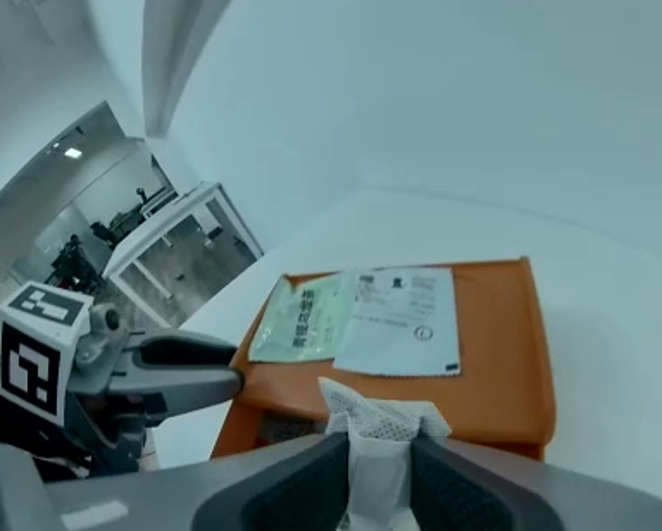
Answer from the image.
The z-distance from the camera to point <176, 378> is 18 cm.
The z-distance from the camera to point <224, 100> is 98 cm.
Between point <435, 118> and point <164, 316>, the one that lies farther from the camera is point <164, 316>.
